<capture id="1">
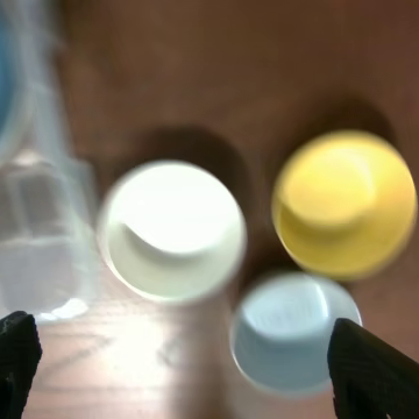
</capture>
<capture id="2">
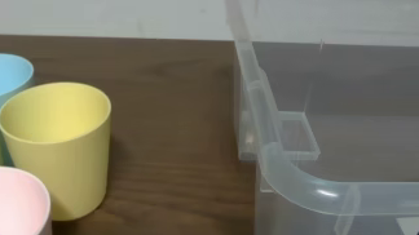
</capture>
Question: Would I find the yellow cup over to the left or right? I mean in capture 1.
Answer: Right

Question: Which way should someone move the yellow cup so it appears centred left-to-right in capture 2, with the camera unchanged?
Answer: Right

